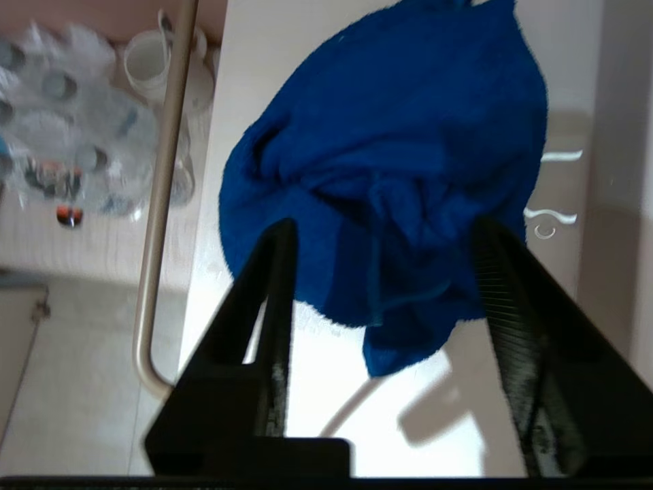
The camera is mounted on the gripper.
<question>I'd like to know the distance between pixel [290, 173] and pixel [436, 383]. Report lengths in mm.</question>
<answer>130 mm.</answer>
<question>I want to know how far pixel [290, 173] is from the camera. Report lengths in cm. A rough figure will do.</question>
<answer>19 cm.</answer>
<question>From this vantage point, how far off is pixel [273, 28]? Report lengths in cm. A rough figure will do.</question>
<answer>27 cm.</answer>
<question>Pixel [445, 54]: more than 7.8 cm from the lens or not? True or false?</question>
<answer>True.</answer>
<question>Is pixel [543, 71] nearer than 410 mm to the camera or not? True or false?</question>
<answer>True.</answer>
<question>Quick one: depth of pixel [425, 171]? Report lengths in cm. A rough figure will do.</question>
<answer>17 cm.</answer>
